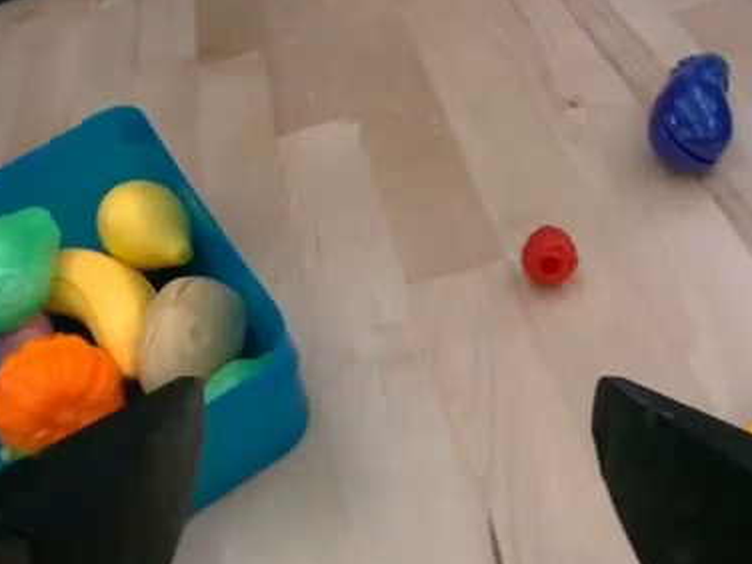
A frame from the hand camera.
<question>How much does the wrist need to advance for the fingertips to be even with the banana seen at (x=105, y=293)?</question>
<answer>It's 170 mm.</answer>
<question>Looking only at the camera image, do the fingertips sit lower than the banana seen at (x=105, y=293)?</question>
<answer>Yes.</answer>
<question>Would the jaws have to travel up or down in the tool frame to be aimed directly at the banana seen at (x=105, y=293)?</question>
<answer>Go down.</answer>
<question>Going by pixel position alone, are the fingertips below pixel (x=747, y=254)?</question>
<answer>Yes.</answer>
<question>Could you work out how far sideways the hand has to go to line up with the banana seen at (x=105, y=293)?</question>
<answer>It's 115 mm to the left.</answer>
